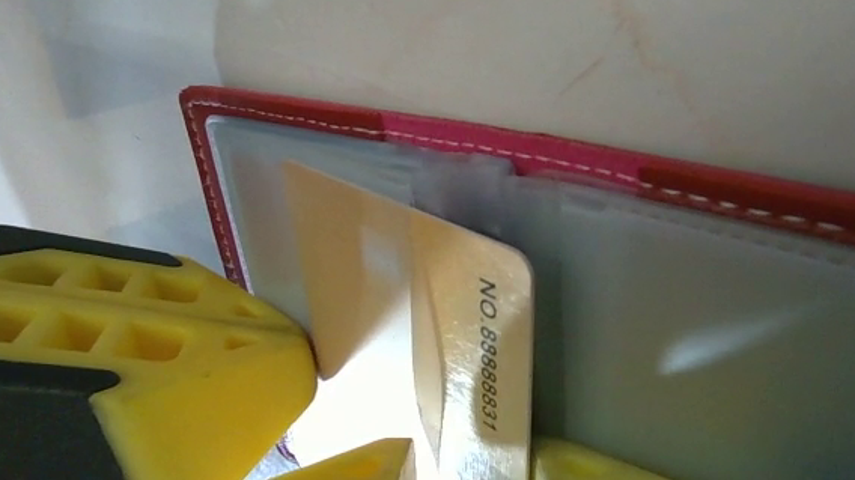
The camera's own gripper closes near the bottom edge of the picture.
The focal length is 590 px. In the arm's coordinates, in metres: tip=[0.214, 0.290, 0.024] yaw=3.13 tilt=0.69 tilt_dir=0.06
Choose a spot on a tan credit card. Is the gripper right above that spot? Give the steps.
Tan credit card: at (473, 345)
Going straight down, the gripper lands at: (470, 465)
Offset right in the image ≈ 0.000 m
Offset up in the image ≈ 0.023 m
Image right, in the arm's axes = (cos(yaw), sin(yaw)) = (cos(3.13), sin(3.13)) = (-1.000, 0.012)
Image up, in the arm's axes = (-sin(yaw), cos(yaw)) = (-0.012, -1.000)
Move = offset right * image right + offset up * image up = 0.000 * (-1.000, 0.012) + 0.023 * (-0.012, -1.000) = (0.000, -0.023) m
Goal = tip + move = (0.214, 0.290) + (0.000, -0.023) = (0.214, 0.267) m
Distance to move = sqrt(0.000^2 + (-0.023)^2) = 0.023 m
Lined up (within 0.02 m)? 0.023 >= 0.02, so no
